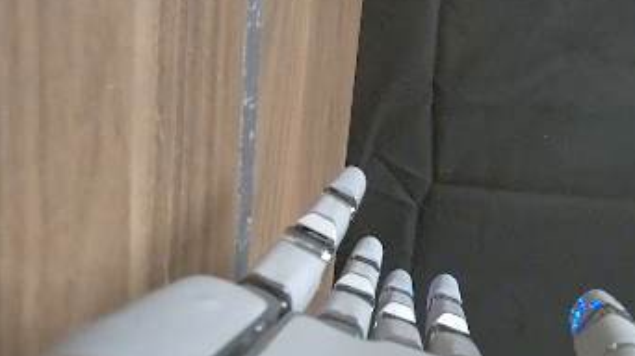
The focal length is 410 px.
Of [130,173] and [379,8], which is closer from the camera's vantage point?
[130,173]

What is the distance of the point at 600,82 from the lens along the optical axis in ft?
1.37

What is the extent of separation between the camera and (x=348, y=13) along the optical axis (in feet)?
1.40

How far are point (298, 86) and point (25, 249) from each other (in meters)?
0.21

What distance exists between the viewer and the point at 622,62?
40.8 centimetres

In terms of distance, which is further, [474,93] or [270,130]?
[474,93]

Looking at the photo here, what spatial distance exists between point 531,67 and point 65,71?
43.3cm

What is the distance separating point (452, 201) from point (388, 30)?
0.19 metres

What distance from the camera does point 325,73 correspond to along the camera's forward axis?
15.04 inches

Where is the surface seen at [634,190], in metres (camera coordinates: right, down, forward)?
(0.371, 0.007, 0.414)

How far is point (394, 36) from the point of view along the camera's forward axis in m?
0.47

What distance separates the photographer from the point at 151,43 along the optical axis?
171 millimetres

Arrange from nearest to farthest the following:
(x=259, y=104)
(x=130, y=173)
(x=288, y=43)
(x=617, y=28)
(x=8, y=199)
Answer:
(x=8, y=199) → (x=130, y=173) → (x=259, y=104) → (x=288, y=43) → (x=617, y=28)

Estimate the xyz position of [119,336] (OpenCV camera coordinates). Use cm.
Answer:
(-2.8, 2.2, 6.9)

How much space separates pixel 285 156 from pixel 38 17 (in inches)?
7.27

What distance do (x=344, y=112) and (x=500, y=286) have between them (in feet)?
0.89

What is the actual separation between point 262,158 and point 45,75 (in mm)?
143

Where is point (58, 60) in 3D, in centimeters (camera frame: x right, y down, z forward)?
(-6.5, -2.7, 13.8)

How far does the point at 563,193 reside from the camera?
439 millimetres

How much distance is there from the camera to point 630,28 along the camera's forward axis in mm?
403

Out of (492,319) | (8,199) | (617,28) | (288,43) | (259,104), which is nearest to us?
(8,199)

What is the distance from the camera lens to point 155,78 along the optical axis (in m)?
0.17
